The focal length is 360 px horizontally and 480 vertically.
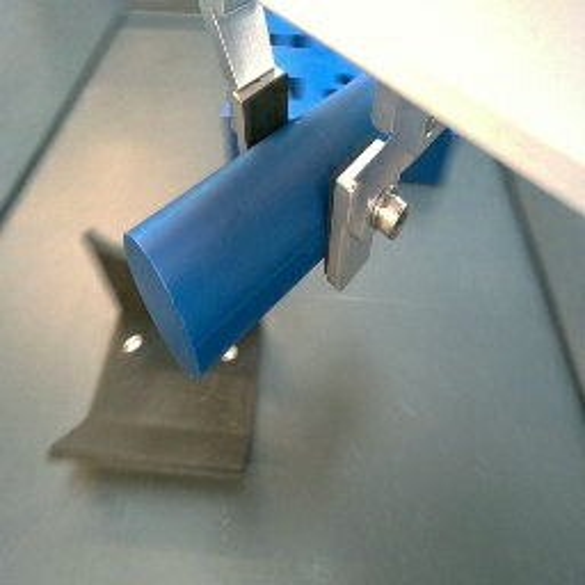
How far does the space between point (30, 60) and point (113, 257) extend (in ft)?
1.023

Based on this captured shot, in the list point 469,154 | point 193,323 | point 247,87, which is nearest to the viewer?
point 193,323

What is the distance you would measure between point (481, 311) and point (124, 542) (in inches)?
11.99

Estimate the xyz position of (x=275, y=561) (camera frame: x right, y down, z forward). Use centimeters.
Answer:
(-0.7, 12.7, 22.3)

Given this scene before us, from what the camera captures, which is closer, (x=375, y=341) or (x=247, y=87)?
(x=247, y=87)

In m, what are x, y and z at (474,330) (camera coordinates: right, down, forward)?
(0.159, 0.024, 0.300)

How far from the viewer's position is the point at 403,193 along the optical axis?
37.4 centimetres

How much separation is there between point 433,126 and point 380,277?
23.2 cm

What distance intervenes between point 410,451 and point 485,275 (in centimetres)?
15.4

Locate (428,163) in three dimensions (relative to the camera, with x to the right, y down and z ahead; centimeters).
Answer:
(14.6, -9.9, 36.4)

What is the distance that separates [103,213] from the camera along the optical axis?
35.5 centimetres

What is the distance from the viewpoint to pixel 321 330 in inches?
11.74

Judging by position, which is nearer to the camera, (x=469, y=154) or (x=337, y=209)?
(x=337, y=209)

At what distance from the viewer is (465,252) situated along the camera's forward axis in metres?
0.339

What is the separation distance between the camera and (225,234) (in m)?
0.103

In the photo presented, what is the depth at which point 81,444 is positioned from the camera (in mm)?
219

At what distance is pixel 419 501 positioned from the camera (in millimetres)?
239

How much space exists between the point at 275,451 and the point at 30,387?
192 millimetres

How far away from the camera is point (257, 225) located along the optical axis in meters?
0.106

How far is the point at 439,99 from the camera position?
0.062 meters

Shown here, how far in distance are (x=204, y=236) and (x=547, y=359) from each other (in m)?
0.306

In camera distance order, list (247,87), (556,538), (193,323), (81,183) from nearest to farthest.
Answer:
(193,323) < (247,87) < (556,538) < (81,183)

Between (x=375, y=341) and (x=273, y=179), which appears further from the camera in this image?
(x=375, y=341)
